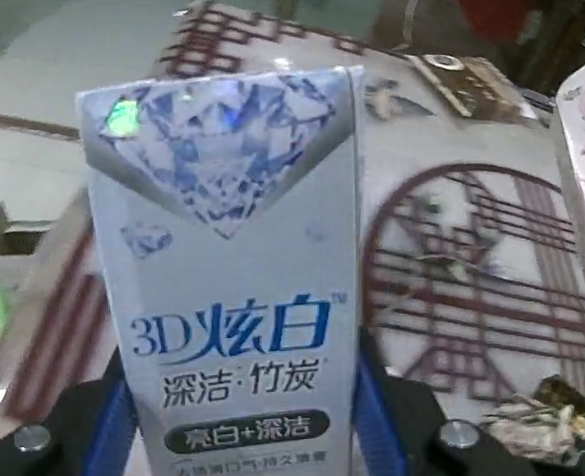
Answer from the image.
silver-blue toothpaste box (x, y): (230, 304)
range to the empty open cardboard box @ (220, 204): not in view
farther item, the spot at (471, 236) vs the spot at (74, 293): the spot at (471, 236)
